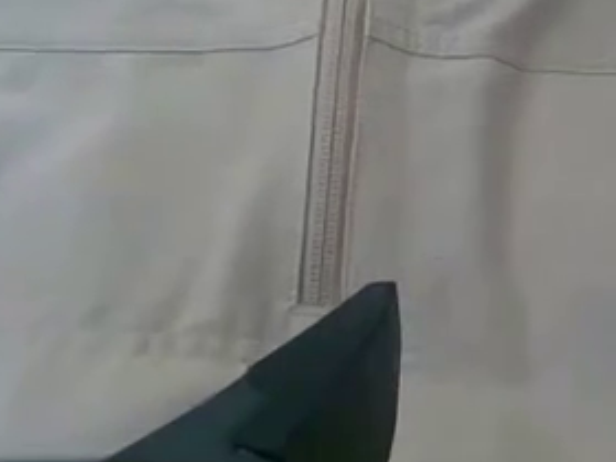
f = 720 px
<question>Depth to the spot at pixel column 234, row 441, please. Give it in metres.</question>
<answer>0.064 m</answer>
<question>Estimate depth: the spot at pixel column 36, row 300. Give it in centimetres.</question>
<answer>23.4 cm</answer>
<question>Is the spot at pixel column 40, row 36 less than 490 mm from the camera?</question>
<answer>Yep</answer>
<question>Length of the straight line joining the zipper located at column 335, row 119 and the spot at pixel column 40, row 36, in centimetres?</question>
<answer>11.3 cm</answer>
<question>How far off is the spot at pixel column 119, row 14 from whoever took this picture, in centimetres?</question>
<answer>27.5 cm</answer>
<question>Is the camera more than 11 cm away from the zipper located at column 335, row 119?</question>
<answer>Yep</answer>
